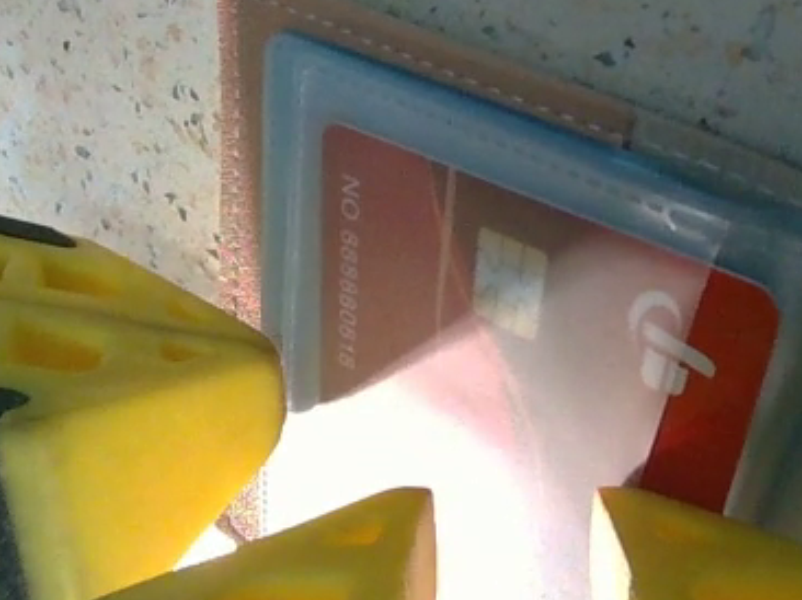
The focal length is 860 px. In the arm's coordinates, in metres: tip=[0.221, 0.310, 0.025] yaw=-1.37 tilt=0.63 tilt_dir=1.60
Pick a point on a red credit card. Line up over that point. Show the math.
Red credit card: at (432, 259)
Where the gripper would land: (567, 477)
Gap right in the picture ≈ -0.022 m
Gap up in the picture ≈ 0.023 m
Picture right, in the arm's axes = (cos(yaw), sin(yaw)) = (cos(-1.37), sin(-1.37)) = (0.199, -0.980)
Picture up, in the arm's axes = (-sin(yaw), cos(yaw)) = (0.980, 0.199)
Move = gap right × picture right + gap up × picture up = -0.022 × (0.199, -0.980) + 0.023 × (0.980, 0.199) = (0.018, 0.026) m
Goal = tip + move = (0.221, 0.310) + (0.018, 0.026) = (0.239, 0.336) m
Distance to move = √(0.018² + 0.026²) = 0.032 m
Lined up to begin with (within 0.02 m)? 0.032 ≥ 0.02, so no
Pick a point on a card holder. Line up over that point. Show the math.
Card holder: at (242, 95)
Where the gripper would land: (567, 477)
Gap right in the picture ≈ -0.059 m
Gap up in the picture ≈ 0.038 m
Picture right, in the arm's axes = (cos(yaw), sin(yaw)) = (cos(-1.37), sin(-1.37)) = (0.199, -0.980)
Picture up, in the arm's axes = (-sin(yaw), cos(yaw)) = (0.980, 0.199)
Move = gap right × picture right + gap up × picture up = -0.059 × (0.199, -0.980) + 0.038 × (0.980, 0.199) = (0.025, 0.065) m
Goal = tip + move = (0.221, 0.310) + (0.025, 0.065) = (0.246, 0.375) m
Distance to move = √(0.025² + 0.065²) = 0.070 m
Lined up to begin with (within 0.02 m)? 0.070 ≥ 0.02, so no
